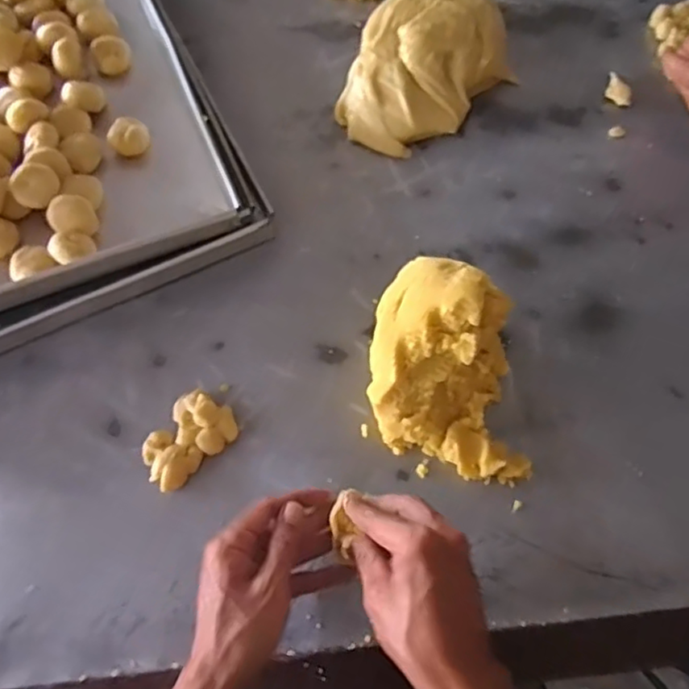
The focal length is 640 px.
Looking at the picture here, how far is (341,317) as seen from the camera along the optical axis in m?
0.588

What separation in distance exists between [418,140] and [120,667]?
0.547 metres

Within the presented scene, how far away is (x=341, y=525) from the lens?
0.431 metres

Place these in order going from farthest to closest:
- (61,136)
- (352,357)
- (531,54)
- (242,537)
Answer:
1. (531,54)
2. (61,136)
3. (352,357)
4. (242,537)

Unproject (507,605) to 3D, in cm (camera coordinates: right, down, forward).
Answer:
(12.4, 19.8, 46.5)

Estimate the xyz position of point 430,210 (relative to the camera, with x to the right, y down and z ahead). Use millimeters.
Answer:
(87, -132, 637)

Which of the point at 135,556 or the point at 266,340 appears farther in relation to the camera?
the point at 266,340

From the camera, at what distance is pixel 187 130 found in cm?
63.8

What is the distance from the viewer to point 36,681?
1.543 ft

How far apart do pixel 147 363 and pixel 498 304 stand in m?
0.315

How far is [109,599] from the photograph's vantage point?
493 millimetres

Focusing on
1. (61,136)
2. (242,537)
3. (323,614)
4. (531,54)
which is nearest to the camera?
(242,537)

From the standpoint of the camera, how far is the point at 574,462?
1.670 feet

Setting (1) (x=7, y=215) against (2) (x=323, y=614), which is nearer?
(2) (x=323, y=614)

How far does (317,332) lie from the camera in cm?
58.5

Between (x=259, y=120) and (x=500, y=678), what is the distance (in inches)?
22.93

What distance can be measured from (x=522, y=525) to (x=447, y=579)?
15.2 centimetres

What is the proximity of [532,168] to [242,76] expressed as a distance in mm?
337

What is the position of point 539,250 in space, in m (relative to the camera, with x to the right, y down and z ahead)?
(0.189, -0.090, 0.608)

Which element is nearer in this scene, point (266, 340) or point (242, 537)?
point (242, 537)

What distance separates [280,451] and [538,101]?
464 mm

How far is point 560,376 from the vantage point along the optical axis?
0.552 metres

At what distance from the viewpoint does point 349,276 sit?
0.609 m
